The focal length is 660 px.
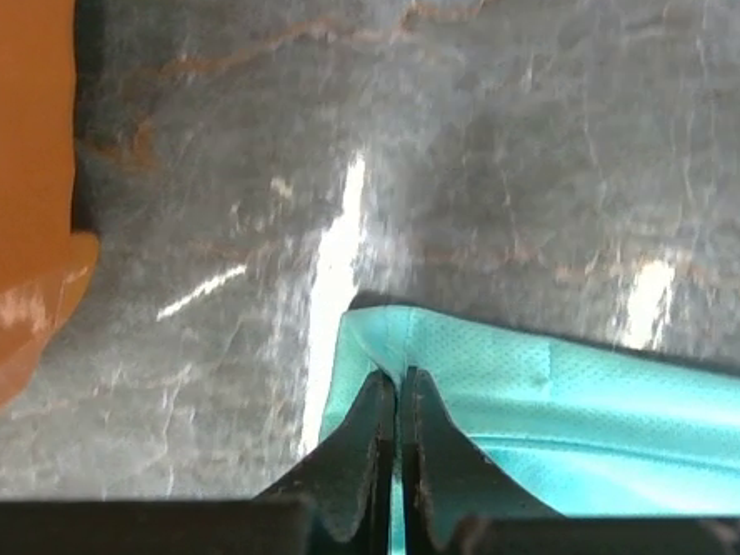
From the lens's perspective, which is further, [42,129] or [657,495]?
[657,495]

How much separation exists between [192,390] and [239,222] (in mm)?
45

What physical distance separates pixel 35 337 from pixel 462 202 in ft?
0.30

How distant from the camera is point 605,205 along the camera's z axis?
0.14 meters

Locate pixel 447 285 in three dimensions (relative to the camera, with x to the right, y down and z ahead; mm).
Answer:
(18, 2, 146)

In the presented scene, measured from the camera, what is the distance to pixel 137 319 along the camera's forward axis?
0.16m

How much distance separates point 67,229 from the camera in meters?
0.13

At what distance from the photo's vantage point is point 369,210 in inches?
5.72

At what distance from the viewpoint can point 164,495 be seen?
6.87 inches

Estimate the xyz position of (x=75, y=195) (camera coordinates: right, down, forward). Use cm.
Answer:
(-6.8, -1.9, 15.6)

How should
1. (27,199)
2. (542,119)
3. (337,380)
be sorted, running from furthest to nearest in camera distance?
(337,380) → (542,119) → (27,199)

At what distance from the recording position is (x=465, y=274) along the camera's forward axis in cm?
14.5

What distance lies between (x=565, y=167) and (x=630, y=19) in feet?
0.10

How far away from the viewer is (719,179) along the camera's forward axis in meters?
0.13

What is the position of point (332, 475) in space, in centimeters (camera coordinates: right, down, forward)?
(-0.5, 2.6, 8.6)

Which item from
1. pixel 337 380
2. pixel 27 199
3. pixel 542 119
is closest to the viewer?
pixel 27 199

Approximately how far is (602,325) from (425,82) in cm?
6.5

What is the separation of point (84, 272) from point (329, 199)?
60 mm

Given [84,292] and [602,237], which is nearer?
[602,237]

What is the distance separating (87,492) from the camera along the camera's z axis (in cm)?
17.8

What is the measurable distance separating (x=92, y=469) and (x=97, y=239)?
6.4 centimetres

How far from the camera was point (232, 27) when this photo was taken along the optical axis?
14.0 cm

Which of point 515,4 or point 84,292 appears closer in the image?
point 515,4
